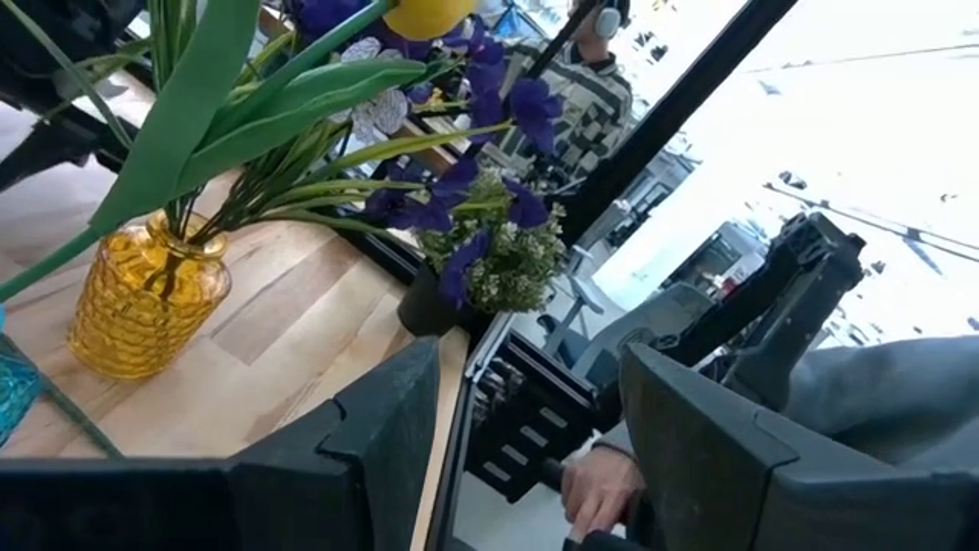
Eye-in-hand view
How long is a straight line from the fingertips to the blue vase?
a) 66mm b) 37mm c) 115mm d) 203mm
d
